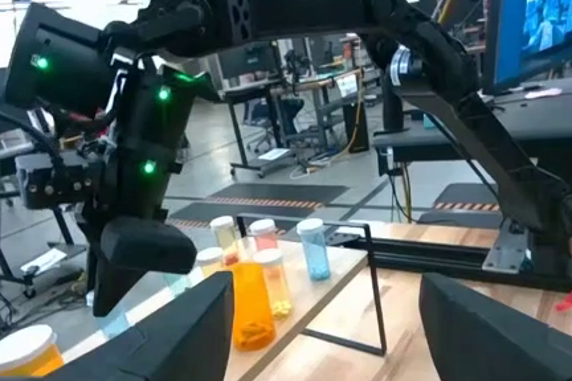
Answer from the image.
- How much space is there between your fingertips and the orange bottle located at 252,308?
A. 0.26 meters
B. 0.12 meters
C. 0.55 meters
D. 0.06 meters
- A. 0.26 meters
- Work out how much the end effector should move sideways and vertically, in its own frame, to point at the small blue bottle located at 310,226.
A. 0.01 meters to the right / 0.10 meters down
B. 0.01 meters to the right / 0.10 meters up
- A. 0.01 meters to the right / 0.10 meters down
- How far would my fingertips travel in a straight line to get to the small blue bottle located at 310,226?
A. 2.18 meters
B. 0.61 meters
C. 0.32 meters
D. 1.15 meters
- C. 0.32 meters
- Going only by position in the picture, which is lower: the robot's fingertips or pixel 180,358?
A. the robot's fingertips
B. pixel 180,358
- B. pixel 180,358
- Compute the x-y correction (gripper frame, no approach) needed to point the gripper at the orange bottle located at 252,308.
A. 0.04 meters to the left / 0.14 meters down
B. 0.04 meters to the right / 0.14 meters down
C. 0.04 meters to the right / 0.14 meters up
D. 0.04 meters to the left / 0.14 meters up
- A. 0.04 meters to the left / 0.14 meters down
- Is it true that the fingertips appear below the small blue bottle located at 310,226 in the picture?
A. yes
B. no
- A. yes
